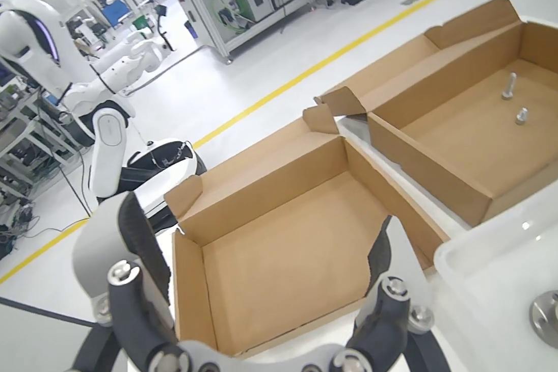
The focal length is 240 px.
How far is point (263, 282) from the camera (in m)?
0.359
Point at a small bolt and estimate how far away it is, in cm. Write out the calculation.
Position in the image: (507, 95)
Edge pixels: (505, 99), (516, 74)
Span in pixels = sqrt((516 - 505)^2 + (99 - 74)^2) = 27 px
Real span ≈ 3.8 cm
Distance = focal length * real span / span in pixels = 240 * 3.8 / 27 = 33.8 cm
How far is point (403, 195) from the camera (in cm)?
27.6
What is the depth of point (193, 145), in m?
2.110
